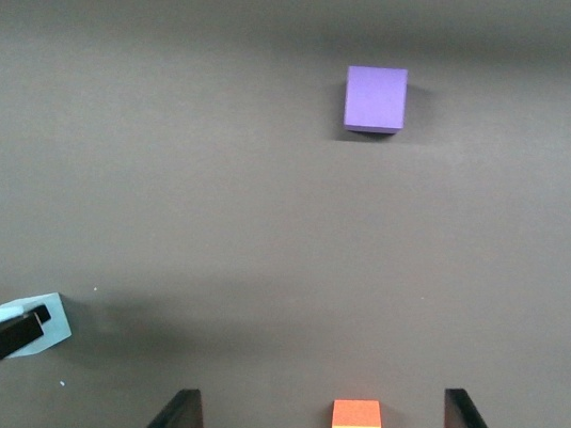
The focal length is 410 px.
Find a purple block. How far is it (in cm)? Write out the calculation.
Position in the image: (376, 90)
Edges: (373, 131), (378, 68)
Span in the image = sqrt((378 - 373)**2 + (131 - 68)**2) = 63 px
Real span ~ 6.3 cm
Distance = focal length * real span / span in the image = 410 * 6.3 / 63 = 41.0 cm
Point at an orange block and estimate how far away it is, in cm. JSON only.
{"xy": [357, 424], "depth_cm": 51.0}
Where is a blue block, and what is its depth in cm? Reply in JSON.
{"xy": [56, 330], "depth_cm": 52.5}
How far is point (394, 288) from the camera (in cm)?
52.9
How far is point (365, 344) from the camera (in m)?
0.54
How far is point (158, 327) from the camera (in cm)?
54.9
